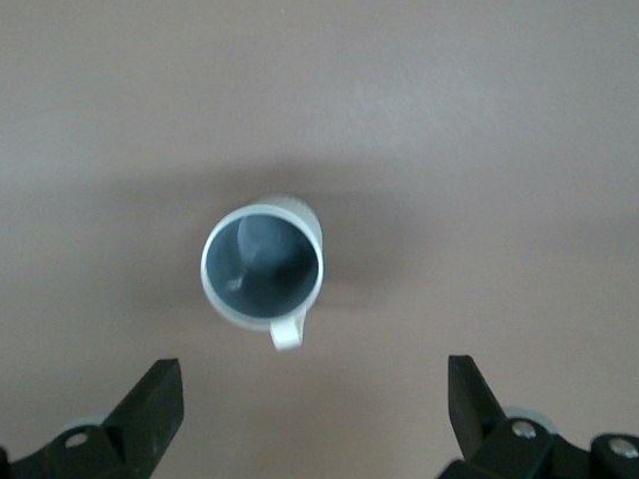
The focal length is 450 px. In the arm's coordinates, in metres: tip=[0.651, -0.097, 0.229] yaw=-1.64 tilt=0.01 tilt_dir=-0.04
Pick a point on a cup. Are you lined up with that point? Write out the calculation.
Cup: pixel (263, 262)
Where the gripper would land: (330, 240)
Offset right in the picture: about -0.058 m
Offset up in the picture: about -0.017 m
Picture right, in the arm's axes = (cos(yaw), sin(yaw)) = (cos(-1.64), sin(-1.64)) = (-0.069, -0.998)
Picture up, in the arm's axes = (-sin(yaw), cos(yaw)) = (0.998, -0.069)
Move = offset right * picture right + offset up * picture up = -0.058 * (-0.069, -0.998) + (-0.017) * (0.998, -0.069) = (-0.013, 0.059) m
Goal = tip + move = (0.651, -0.097) + (-0.013, 0.059) = (0.638, -0.038) m
Distance to move = sqrt((-0.013)^2 + 0.059^2) = 0.060 m
Lined up (within 0.02 m)? 0.060 >= 0.02, so no
